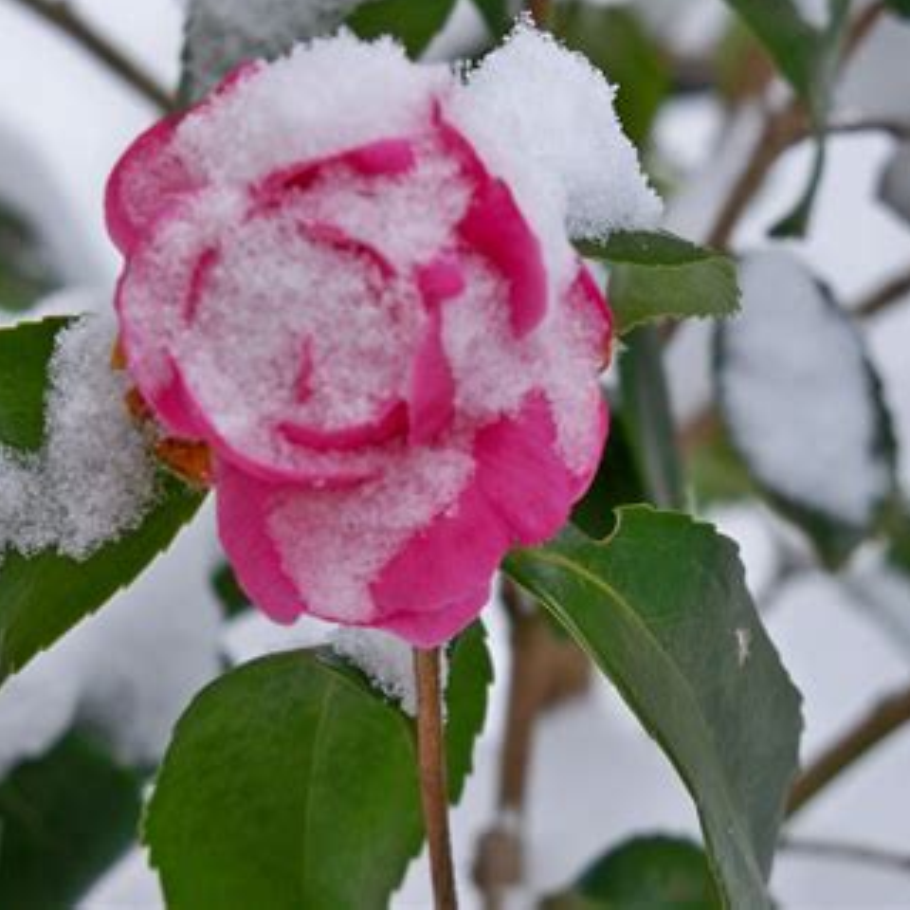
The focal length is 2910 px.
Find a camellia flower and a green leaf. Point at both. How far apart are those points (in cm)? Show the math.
Camellia flower: pixel (379, 317), depth ≈ 30.5 cm
Green leaf: pixel (21, 587), depth ≈ 35.2 cm
Gap across the image ≈ 5.3 cm
Depth gap = 35.2 − 30.5 = 4.7 cm
Distance = √(gap across the image² + depth gap²) = √(5.3² + 4.7²) = 7.1 cm
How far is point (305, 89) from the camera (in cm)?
31.5
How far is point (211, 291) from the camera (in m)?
0.311
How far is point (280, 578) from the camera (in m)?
0.315
